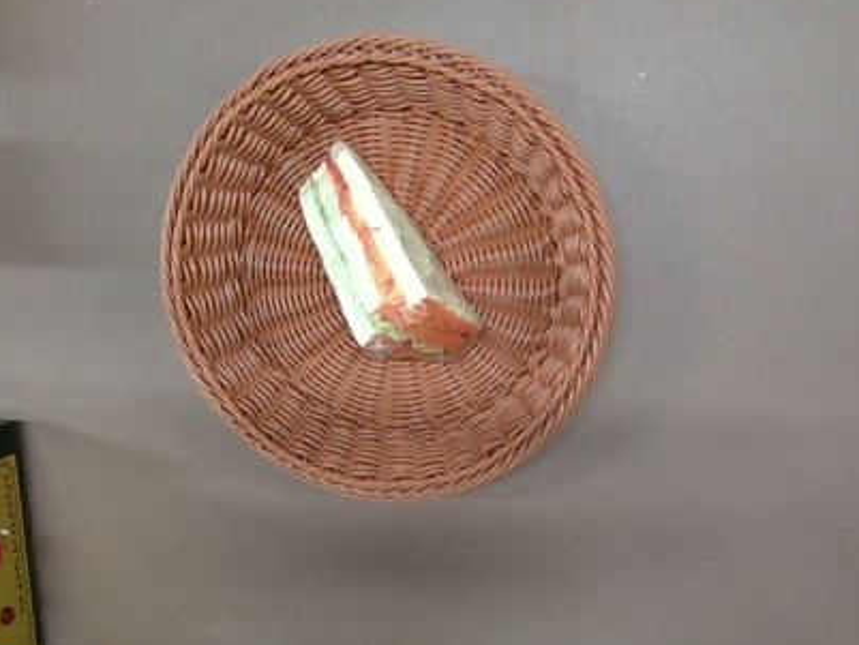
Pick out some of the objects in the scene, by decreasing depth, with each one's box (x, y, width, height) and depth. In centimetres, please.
1. brown wicker basket: [163, 36, 452, 463]; 55.6 cm
2. sandwich: [300, 141, 184, 217]; 46.4 cm

